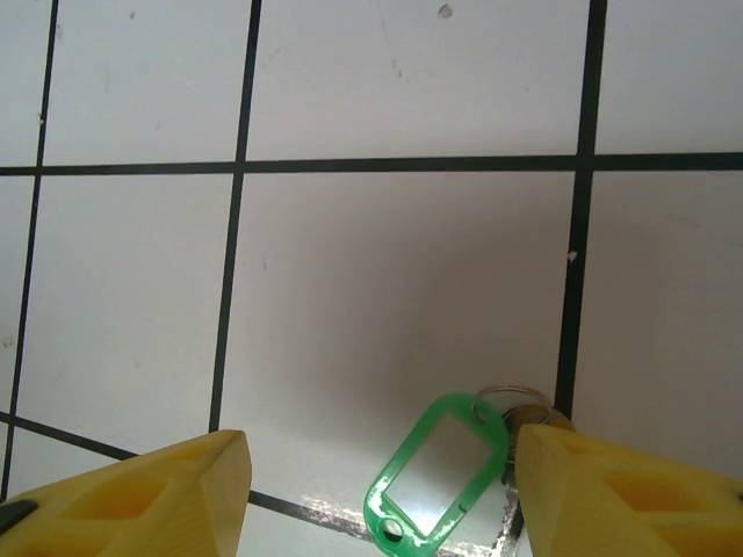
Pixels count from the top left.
fingertip line-up move for the green-tagged key at pixel (442,482) (centimetres; count right and down as positive) ... 1.6, 2.4
the green-tagged key at pixel (442,482) forward distance from tips along the approach axis (centimetres) ... 1.3
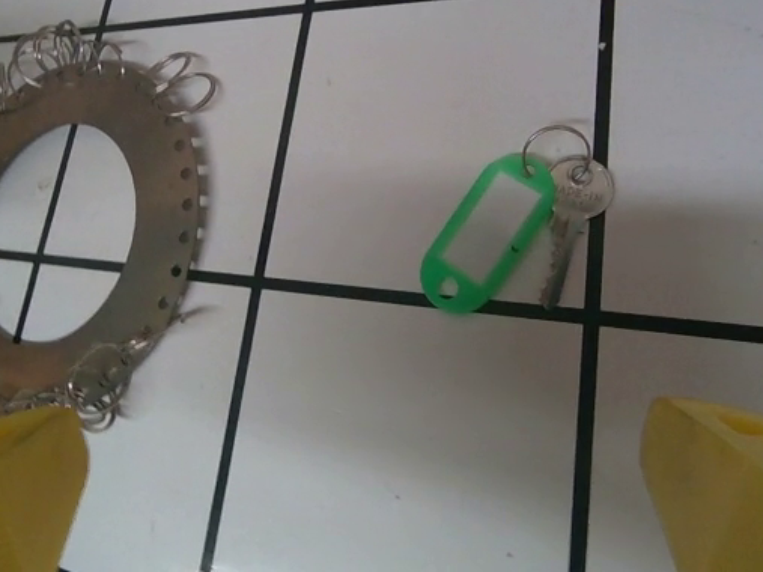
fingertip line-up move for the keys at pixel (568,219) (centimetres; use signs: + is right and down) ... 5.7, -0.1
the keys at pixel (568,219) forward distance from tips along the approach axis (centimetres) ... 7.5
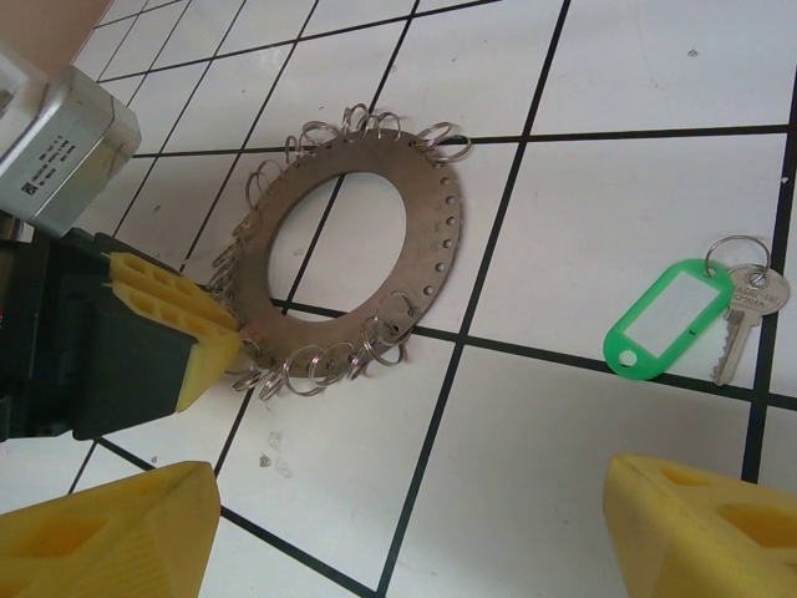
fingertip line-up move for the key at pixel (747,312) (centimetres; positive means right and down) ... 10.9, -0.1
the key at pixel (747,312) forward distance from tips along the approach axis (centimetres) ... 7.1
